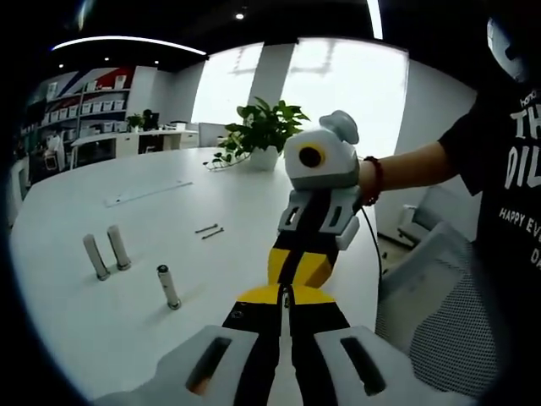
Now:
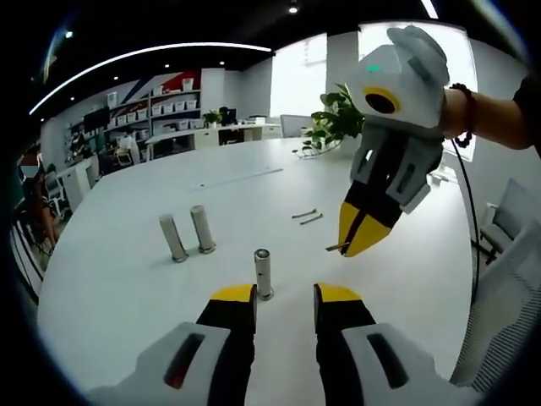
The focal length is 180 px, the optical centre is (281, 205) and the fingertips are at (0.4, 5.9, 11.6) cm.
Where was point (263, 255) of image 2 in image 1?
[163, 270]
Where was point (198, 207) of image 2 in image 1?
[113, 227]
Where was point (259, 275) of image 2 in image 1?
[165, 287]
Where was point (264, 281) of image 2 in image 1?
[170, 292]
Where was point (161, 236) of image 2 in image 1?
[85, 255]
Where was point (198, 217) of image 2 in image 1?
[113, 237]
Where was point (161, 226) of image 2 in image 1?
[85, 245]
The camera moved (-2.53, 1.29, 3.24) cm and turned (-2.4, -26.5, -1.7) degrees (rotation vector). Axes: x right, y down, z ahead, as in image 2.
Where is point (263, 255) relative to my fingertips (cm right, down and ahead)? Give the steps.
In image 1: (163, 270)
Lens distortion: too large to triangulate
Depth ≈ 14.5 cm
Right of the camera ≈ -1.5 cm
Down from the camera ≈ 4.2 cm
From the fingertips = (right, down, depth) − fingertips = (-1.5, 4.2, 14.5) − (0.4, 5.9, 11.6) = (-1.9, -1.7, 2.9) cm
If I closed now, would that point be between the fingertips? no
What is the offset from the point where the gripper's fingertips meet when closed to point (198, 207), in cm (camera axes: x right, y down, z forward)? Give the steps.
In image 1: (113, 227)
Lens distortion: too large to triangulate
Depth ≈ 20.7 cm
Right of the camera ≈ -10.3 cm
Down from the camera ≈ 0.2 cm
From the fingertips = (right, down, depth) − fingertips = (-10.3, 0.2, 20.7) − (0.4, 5.9, 11.6) = (-10.7, -5.7, 9.1) cm
If I closed now, would that point be between the fingertips? no
